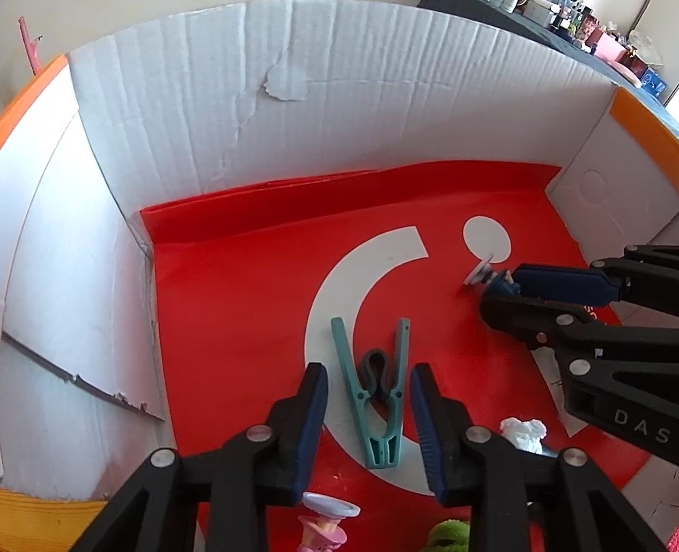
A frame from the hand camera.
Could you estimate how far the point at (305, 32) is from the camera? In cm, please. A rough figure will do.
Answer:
9
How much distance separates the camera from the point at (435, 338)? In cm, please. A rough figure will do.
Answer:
14
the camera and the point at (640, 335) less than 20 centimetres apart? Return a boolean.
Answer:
true
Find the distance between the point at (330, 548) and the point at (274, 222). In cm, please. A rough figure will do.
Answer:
14
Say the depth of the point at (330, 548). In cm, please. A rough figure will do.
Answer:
8
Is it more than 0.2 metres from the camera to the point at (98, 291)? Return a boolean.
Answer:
false
